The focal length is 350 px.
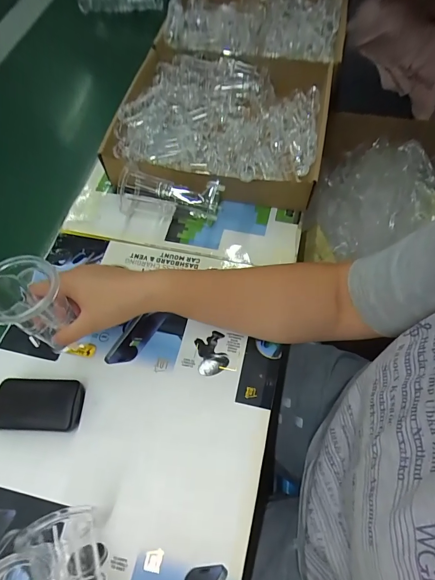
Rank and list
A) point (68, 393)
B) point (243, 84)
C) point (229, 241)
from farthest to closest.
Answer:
point (243, 84)
point (229, 241)
point (68, 393)

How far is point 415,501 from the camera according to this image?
0.751 feet

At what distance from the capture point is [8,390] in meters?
0.38

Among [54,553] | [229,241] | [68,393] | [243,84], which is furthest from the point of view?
[243,84]

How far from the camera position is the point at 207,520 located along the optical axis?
322mm

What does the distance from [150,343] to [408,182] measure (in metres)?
0.55

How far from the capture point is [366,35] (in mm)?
747

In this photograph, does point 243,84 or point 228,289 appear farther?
point 243,84

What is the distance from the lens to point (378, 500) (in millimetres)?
256

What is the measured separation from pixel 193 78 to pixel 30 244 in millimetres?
1221

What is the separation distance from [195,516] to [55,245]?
39.6 centimetres

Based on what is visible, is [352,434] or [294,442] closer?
[352,434]

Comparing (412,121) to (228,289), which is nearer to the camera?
(228,289)

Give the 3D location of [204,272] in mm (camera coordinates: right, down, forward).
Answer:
(-15, -18, 390)

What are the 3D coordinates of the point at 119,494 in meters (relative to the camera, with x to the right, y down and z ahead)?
(-0.100, 0.209, 0.336)

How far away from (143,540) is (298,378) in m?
0.31

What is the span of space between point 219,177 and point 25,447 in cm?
39.7

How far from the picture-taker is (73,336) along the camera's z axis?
360 millimetres

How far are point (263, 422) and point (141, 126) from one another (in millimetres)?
447

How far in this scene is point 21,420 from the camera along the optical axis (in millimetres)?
358

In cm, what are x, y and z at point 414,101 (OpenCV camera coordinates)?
(39.2, -37.1, 73.9)

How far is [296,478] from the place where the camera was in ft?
1.77

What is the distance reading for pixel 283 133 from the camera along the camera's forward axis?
0.53m
